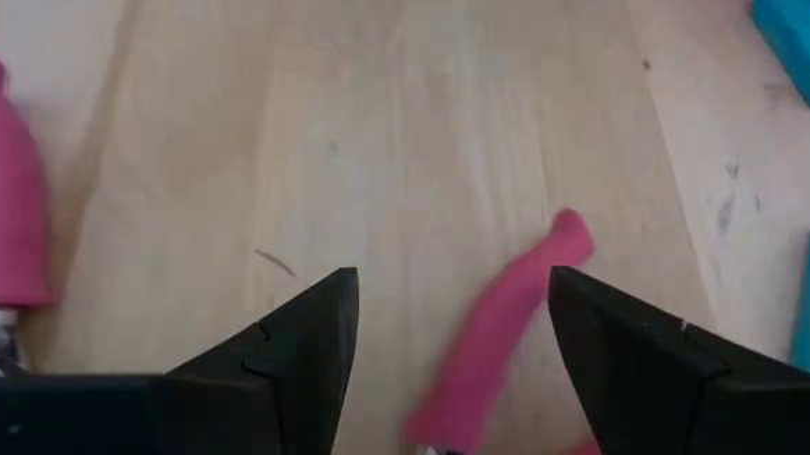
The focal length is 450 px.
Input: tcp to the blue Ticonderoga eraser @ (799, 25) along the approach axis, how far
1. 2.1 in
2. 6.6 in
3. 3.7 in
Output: 3. 3.7 in
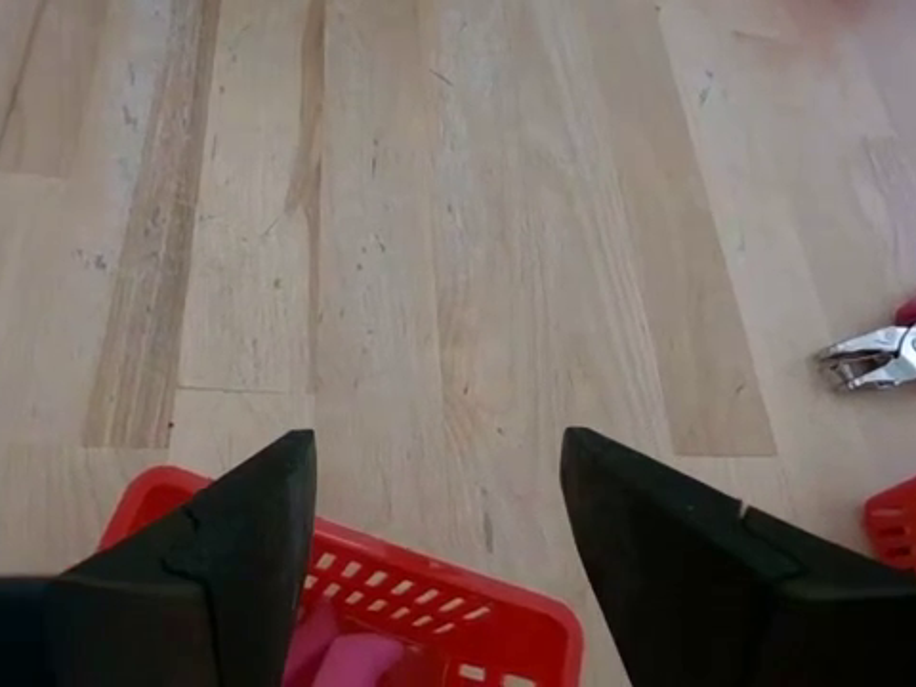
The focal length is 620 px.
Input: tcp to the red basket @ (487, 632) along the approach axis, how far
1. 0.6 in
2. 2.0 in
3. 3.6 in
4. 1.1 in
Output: 4. 1.1 in
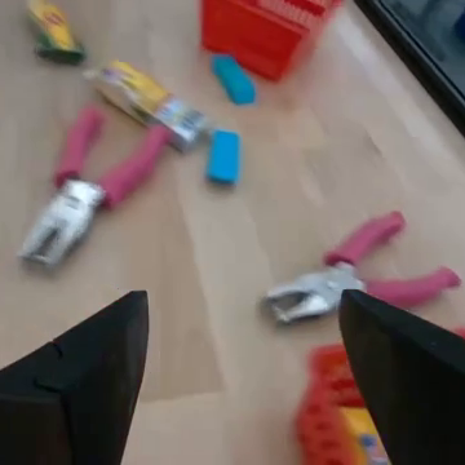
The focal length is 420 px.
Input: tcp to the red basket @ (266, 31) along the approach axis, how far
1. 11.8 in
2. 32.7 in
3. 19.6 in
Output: 1. 11.8 in
